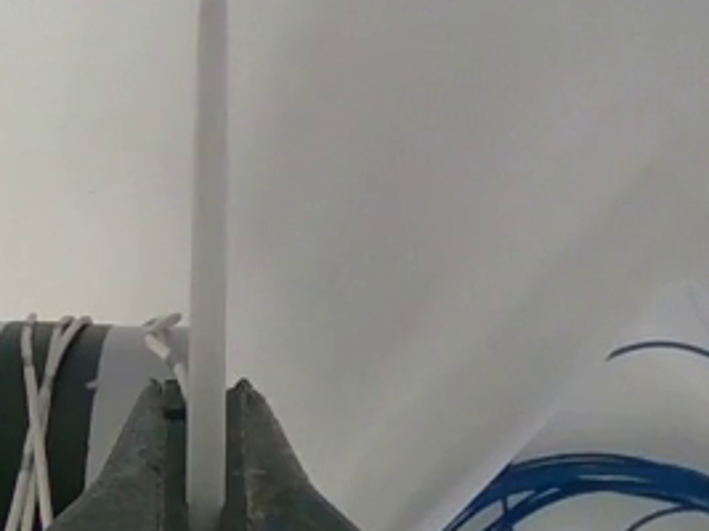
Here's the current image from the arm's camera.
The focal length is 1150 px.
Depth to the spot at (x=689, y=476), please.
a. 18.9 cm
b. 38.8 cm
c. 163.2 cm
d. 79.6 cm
b

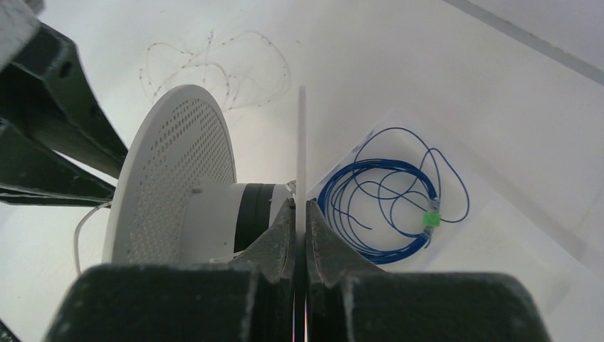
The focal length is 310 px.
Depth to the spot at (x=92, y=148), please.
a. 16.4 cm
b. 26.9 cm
a

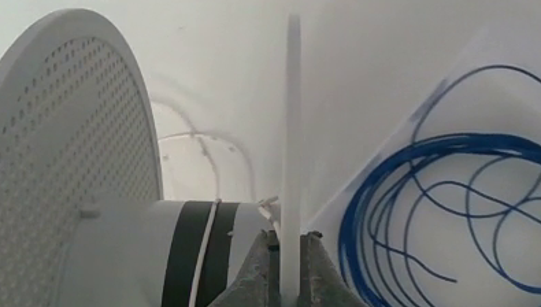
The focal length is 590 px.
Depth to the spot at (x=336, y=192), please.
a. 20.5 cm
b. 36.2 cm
b

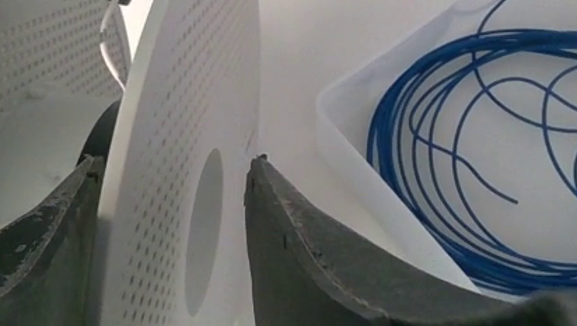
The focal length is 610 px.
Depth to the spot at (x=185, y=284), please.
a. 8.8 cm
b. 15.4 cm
b

